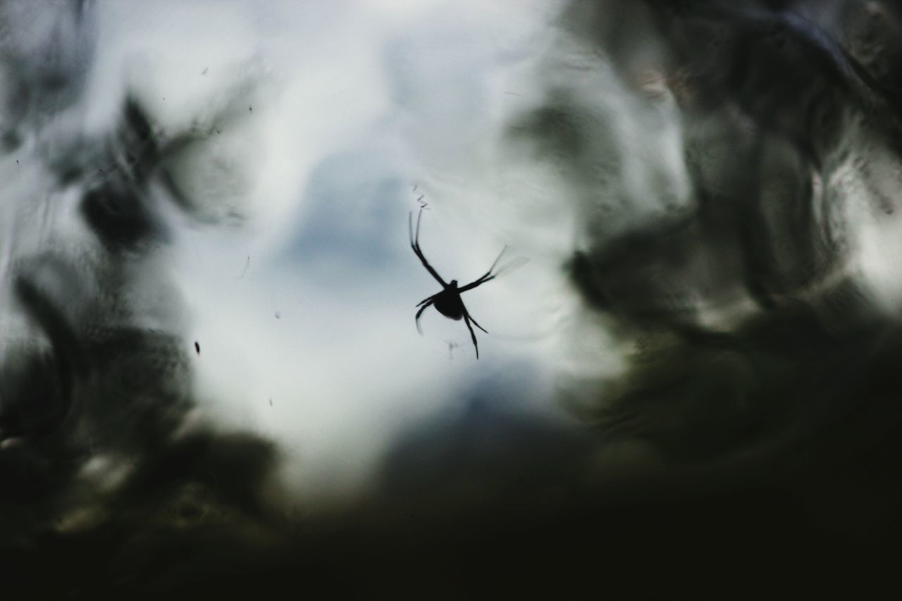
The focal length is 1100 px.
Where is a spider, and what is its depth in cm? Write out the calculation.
Position in the image: (448, 289)
Opposite edges: (409, 214), (477, 358)
Span in the image = sqrt((477 - 409)^2 + (358 - 214)^2) = 159 px
Physical span ≈ 3.9 cm
Distance from the camera = focal length * physical span / span in the image = 1100 * 3.9 / 159 = 27.0 cm
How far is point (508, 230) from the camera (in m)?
0.27
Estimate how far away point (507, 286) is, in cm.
27.1
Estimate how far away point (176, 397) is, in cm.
26.5
